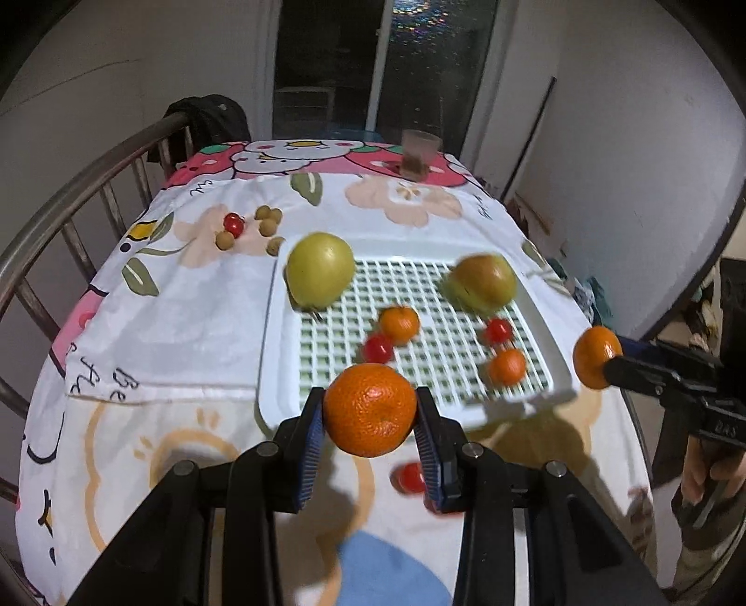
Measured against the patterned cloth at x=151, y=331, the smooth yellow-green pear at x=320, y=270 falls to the right in the image.
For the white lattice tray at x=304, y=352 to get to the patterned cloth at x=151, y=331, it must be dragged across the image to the left.
